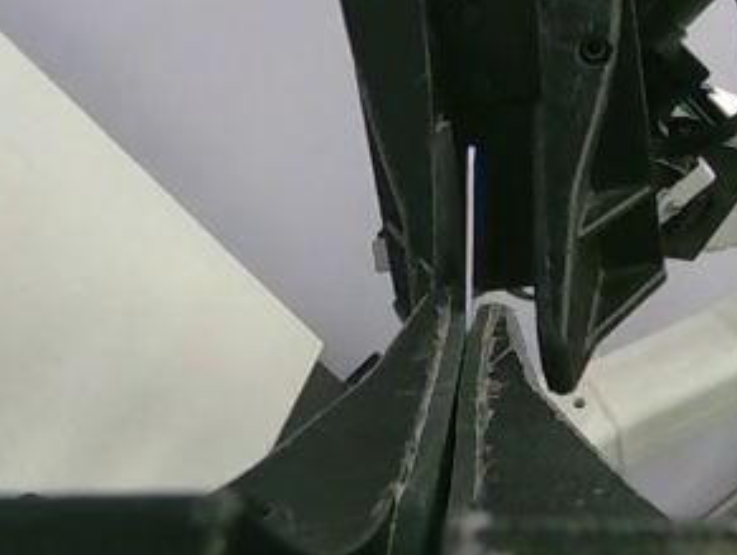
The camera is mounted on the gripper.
I'm trying to tell which is farther from the camera, the spot at pixel column 604, row 424 or the spot at pixel column 257, row 112.
Answer: The spot at pixel column 257, row 112
Who's closer to the camera, the spot at pixel column 687, row 394 or the spot at pixel column 398, row 127?
Answer: The spot at pixel column 398, row 127
Please report the distance between the lens and the spot at pixel column 664, row 204. I need it in centimetres.
Answer: Around 35.5 cm
How far into the scene is the spot at pixel column 677, row 130, counting from the camera, in centimetres?
Answer: Around 35.8 cm
Depth reading at the spot at pixel column 251, row 16, in centimetres?
Answer: Around 79.2 cm
